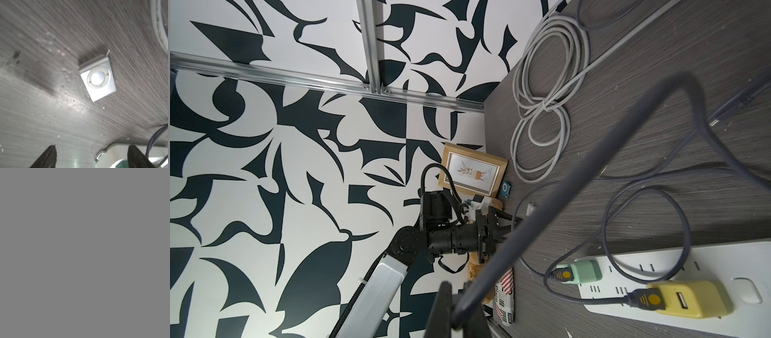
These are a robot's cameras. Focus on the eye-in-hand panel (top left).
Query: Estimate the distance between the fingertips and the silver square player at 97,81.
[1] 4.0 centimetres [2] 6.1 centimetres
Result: 2
